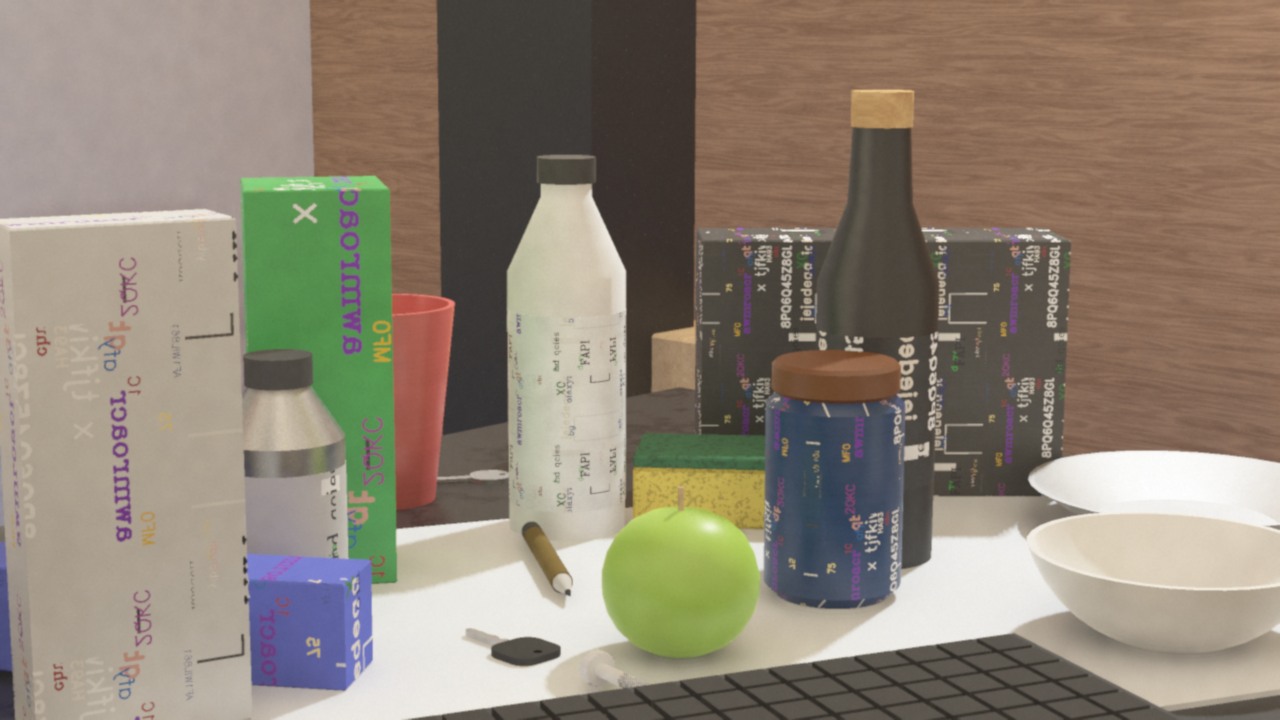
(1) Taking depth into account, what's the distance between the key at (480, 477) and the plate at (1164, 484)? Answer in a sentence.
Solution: The plate at (1164, 484) lies at a distance from the key at (480, 477) of about 38.9 cm.
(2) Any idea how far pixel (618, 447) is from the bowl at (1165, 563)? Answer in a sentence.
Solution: distance from pixel (618, 447) to the bowl at (1165, 563) is roughly 28.2 cm
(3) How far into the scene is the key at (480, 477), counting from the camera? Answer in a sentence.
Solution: Along the camera's viewing axis, the key at (480, 477) is 114.9 cm out.
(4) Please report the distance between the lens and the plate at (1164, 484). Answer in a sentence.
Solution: From the look of it, the plate at (1164, 484) is 109.8 cm from the camera.
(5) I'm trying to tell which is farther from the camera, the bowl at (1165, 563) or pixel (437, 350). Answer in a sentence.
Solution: Between the bowl at (1165, 563) and pixel (437, 350), the object deeper in the scene is pixel (437, 350).
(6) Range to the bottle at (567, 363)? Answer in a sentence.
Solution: From where the picture was taken, the bottle at (567, 363) is about 99.8 cm away.
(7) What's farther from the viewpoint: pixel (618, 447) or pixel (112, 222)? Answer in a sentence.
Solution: When pixel (618, 447) and pixel (112, 222) are compared by camera distance, the farther is pixel (618, 447).
